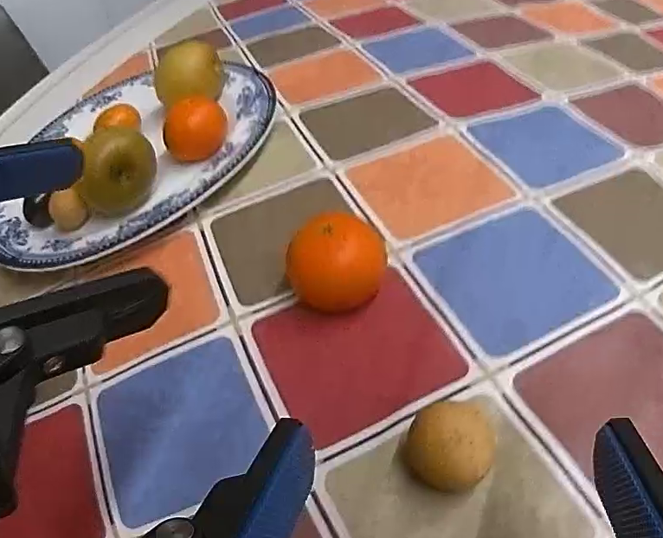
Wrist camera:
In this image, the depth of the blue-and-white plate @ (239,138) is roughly 30.4 cm.
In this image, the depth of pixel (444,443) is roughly 15.1 cm.
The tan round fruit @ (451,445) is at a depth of 15.0 cm.
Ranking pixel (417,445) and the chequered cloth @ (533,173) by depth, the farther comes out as the chequered cloth @ (533,173).
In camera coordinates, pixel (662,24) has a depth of 38.2 cm.
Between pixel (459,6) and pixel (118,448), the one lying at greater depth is pixel (459,6).
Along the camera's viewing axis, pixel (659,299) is 19.2 cm out.
